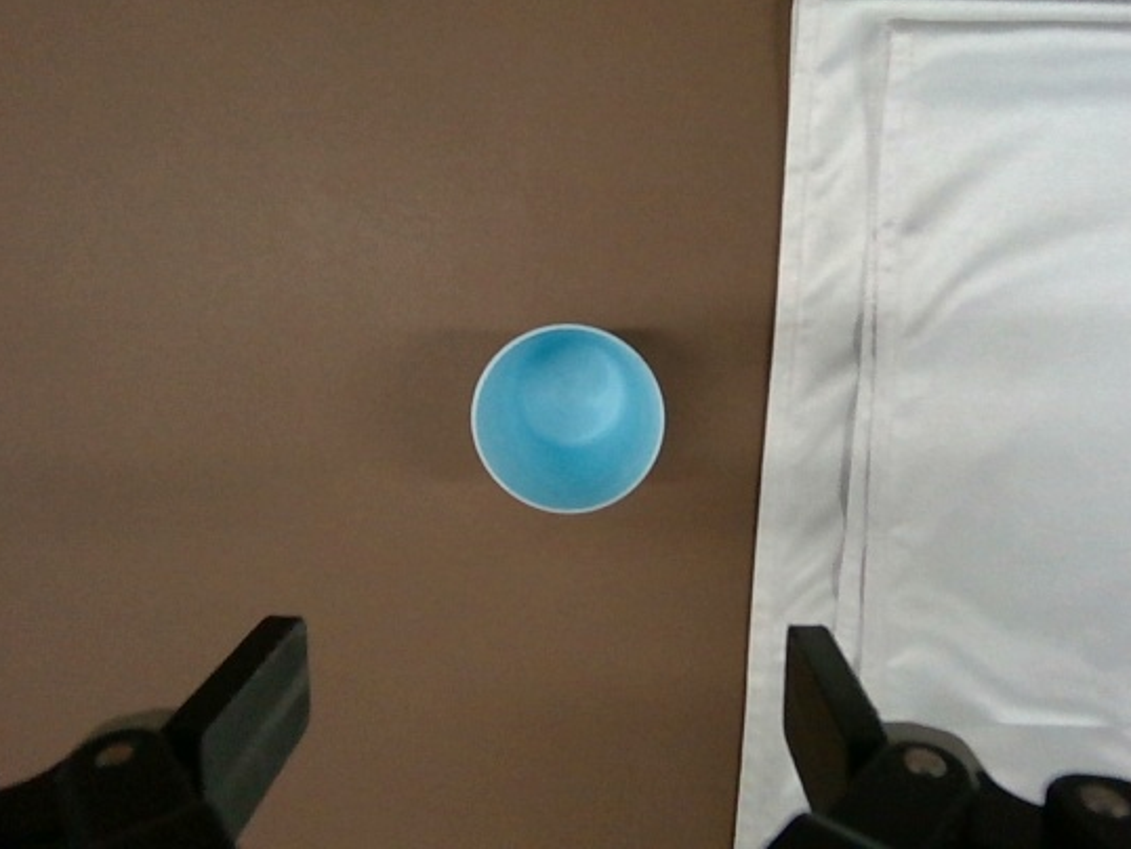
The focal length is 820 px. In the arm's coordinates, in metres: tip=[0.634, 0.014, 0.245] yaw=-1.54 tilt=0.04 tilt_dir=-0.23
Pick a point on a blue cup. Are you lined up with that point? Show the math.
Blue cup: pixel (566, 406)
Spot straight below the gripper: (573, 463)
Error right in the image ≈ -0.004 m
Error up in the image ≈ 0.025 m
Image right, in the arm's axes = (cos(yaw), sin(yaw)) = (cos(-1.54), sin(-1.54)) = (0.031, -1.000)
Image up, in the arm's axes = (-sin(yaw), cos(yaw)) = (1.000, 0.031)
Move = error right · image right + error up · image up = -0.004 · (0.031, -1.000) + 0.025 · (1.000, 0.031) = (0.025, 0.005) m
Target = tip + move = (0.634, 0.014) + (0.025, 0.005) = (0.659, 0.019) m
Distance to move = √(0.025² + 0.005²) = 0.025 m
Lined up (within 0.02 m)? 0.025 ≥ 0.02, so no
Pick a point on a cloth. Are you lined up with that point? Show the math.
Cloth: pixel (1035, 167)
Spot straight below the gripper: (573, 463)
Error right in the image ≈ 0.230 m
Error up in the image ≈ 0.138 m
Image right, in the arm's axes = (cos(yaw), sin(yaw)) = (cos(-1.54), sin(-1.54)) = (0.031, -1.000)
Image up, in the arm's axes = (-sin(yaw), cos(yaw)) = (1.000, 0.031)
Move = error right · image right + error up · image up = 0.230 · (0.031, -1.000) + 0.138 · (1.000, 0.031) = (0.145, -0.226) m
Target = tip + move = (0.634, 0.014) + (0.145, -0.226) = (0.779, -0.212) m
Distance to move = √(0.145² + (-0.226)²) = 0.269 m
Lined up (within 0.02 m)? 0.269 ≥ 0.02, so no
